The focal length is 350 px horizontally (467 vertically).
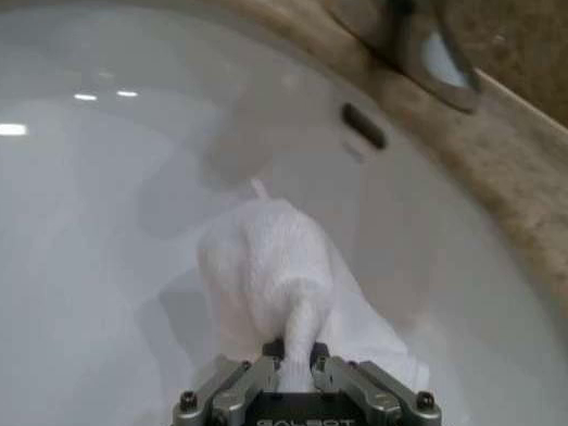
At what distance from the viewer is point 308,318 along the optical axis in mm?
181

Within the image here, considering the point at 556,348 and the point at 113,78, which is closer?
the point at 556,348

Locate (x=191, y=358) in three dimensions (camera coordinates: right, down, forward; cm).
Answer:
(-7.0, 8.2, 26.1)

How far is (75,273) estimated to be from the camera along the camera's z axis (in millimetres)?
264

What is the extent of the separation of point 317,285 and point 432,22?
195 mm

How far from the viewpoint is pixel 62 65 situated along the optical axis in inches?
12.67

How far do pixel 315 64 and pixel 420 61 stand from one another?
0.301ft

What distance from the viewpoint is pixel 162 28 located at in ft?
1.154

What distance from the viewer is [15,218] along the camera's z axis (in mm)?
272

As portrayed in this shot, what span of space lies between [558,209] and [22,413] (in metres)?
0.369

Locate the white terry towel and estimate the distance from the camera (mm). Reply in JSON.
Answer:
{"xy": [279, 270], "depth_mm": 194}

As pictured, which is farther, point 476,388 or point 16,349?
point 476,388

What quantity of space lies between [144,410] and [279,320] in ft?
0.351

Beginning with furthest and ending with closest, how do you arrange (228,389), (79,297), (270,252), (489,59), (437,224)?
(489,59) > (437,224) > (79,297) > (270,252) > (228,389)

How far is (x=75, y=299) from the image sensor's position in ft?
0.818

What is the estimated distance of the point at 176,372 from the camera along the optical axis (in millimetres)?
248

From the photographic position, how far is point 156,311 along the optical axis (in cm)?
27.8

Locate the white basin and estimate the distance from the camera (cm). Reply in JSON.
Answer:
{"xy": [55, 253], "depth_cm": 26.8}

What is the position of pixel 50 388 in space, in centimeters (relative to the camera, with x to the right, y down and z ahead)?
(-14.6, 8.2, 21.1)
